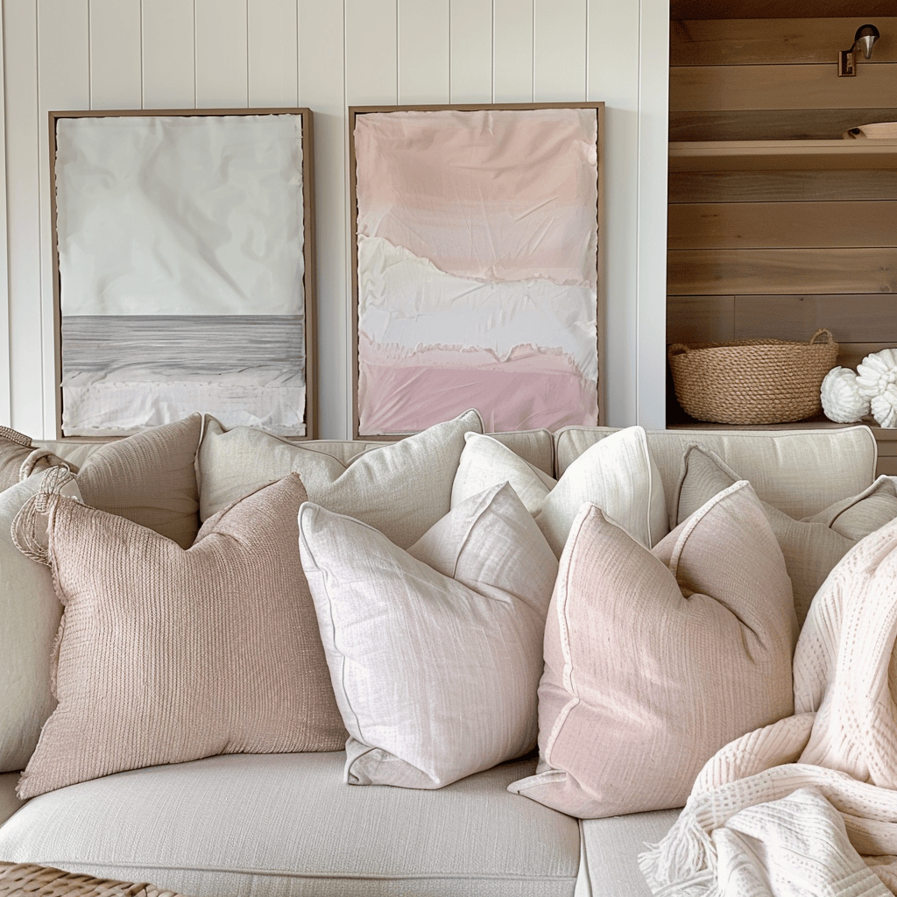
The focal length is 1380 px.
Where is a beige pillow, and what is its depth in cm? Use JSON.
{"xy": [660, 657], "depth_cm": 198.8}
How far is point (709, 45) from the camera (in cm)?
360.8
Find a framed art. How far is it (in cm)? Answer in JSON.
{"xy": [476, 266], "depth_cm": 330.2}
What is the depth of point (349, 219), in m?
3.331
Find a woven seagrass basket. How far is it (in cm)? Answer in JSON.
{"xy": [752, 377], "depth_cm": 333.8}
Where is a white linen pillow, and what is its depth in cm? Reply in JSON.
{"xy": [434, 637], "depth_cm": 204.9}
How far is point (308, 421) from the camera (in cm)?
335.1
